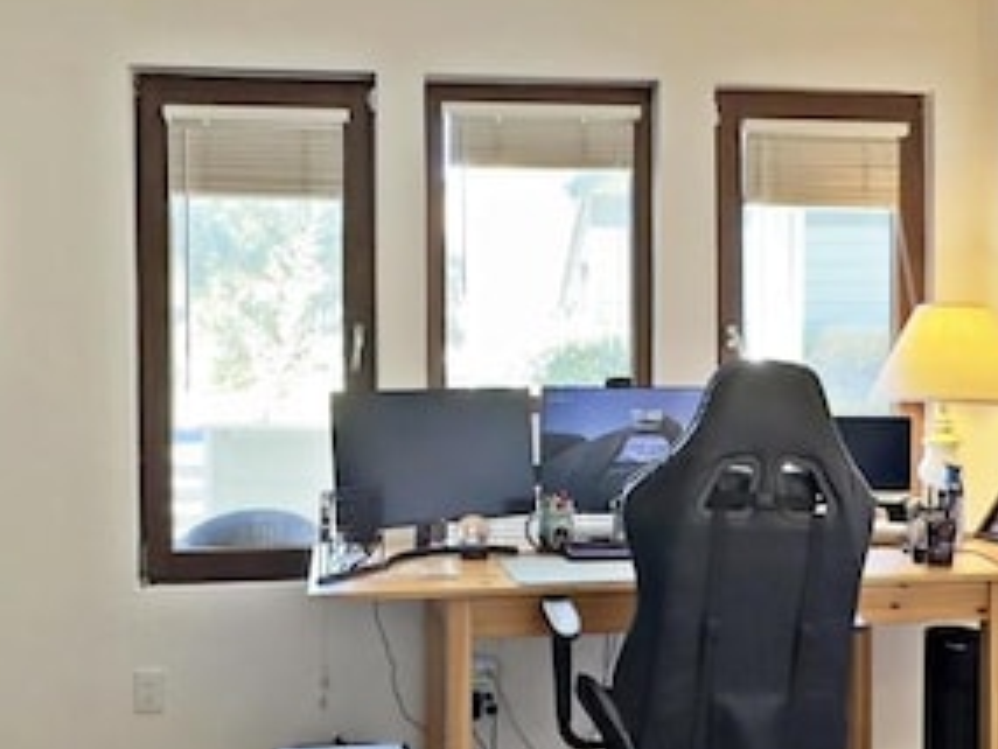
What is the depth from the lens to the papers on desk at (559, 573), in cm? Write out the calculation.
Edges: (503, 569), (634, 571)
Actual size across the view ≈ 32.0 cm
Size in the image = √((634 − 503)² + (571 − 569)²) = 131 px
Focal length ≈ 1180 px
Depth = focal length × actual size / size in the image = 1180 × 32.0 / 131 = 288.2 cm
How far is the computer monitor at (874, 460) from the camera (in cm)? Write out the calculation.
Edges: (876, 415), (876, 493)
Actual size across the view ≈ 22.8 cm
Size in the image = 493 − 415 = 78 px
Depth = focal length × actual size / size in the image = 1180 × 22.8 / 78 = 344.9 cm
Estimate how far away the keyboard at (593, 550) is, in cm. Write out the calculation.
Edges: (563, 552), (630, 551)
Actual size across the view ≈ 17.6 cm
Size in the image = √((630 − 563)² + (552 − 551)²) = 67 px
Depth = focal length × actual size / size in the image = 1180 × 17.6 / 67 = 310.0 cm
